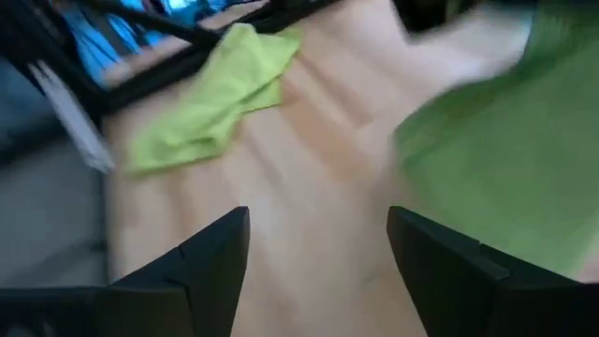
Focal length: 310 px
<question>I'm teleoperating. How do I nudge the gripper in its own frame to get to the yellow towel at <234, 89> (millimetres)? A rough figure will do. Answer in JSON. Count right and down and forward as positive.</question>
<answer>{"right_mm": -97, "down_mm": -9, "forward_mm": 326}</answer>
